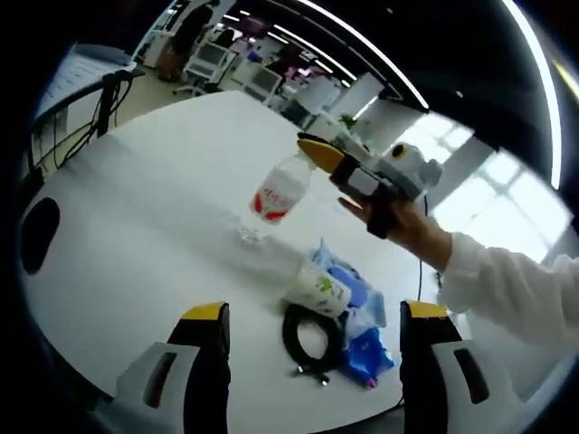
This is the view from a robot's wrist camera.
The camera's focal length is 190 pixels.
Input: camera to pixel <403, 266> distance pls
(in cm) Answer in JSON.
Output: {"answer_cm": 69.3}
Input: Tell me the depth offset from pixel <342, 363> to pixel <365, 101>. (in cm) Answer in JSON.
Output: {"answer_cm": 442.9}
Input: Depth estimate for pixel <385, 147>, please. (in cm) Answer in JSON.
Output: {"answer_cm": 419.6}
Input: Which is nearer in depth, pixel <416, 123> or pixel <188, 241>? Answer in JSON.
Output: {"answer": "pixel <188, 241>"}
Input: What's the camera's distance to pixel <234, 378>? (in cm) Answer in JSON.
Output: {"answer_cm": 14.5}
